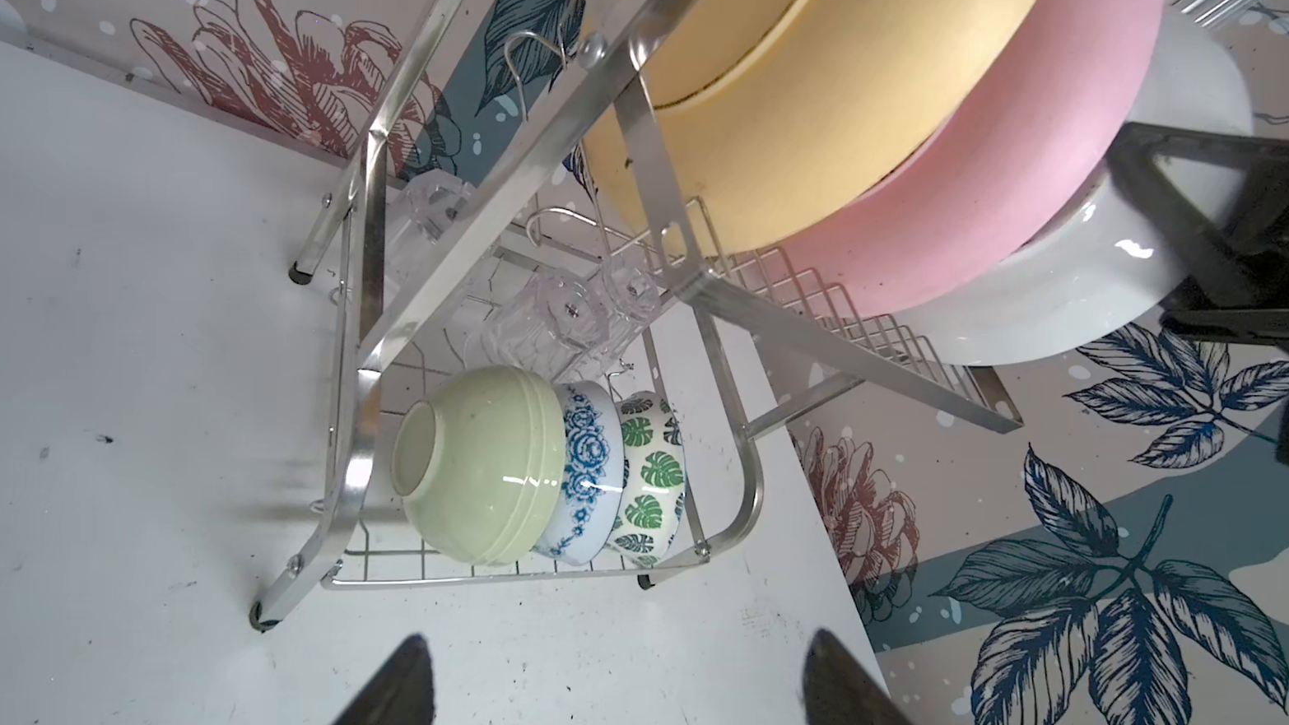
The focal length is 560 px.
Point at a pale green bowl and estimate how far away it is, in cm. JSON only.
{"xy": [479, 450], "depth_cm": 29.9}
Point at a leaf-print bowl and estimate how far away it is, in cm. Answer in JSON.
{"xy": [649, 423], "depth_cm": 39.4}
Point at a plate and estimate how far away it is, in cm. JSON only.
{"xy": [1027, 135], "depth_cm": 18.7}
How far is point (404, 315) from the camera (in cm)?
23.6
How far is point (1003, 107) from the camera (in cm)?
19.0
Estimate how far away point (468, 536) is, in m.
0.304
